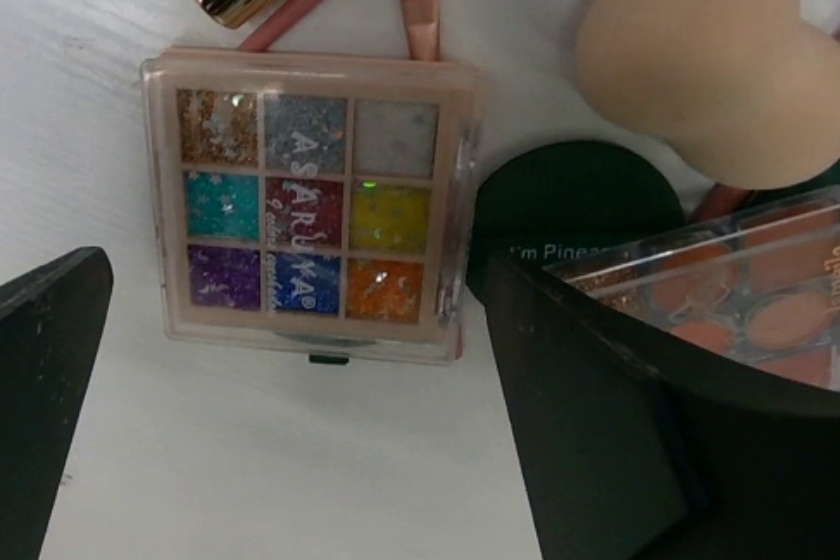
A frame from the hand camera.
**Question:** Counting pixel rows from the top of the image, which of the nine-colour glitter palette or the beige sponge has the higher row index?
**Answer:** The nine-colour glitter palette.

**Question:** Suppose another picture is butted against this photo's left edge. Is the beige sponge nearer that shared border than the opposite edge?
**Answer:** No.

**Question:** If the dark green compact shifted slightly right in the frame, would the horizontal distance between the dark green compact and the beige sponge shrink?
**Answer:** Yes.

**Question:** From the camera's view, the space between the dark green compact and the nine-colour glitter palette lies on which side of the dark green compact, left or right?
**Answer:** Left.

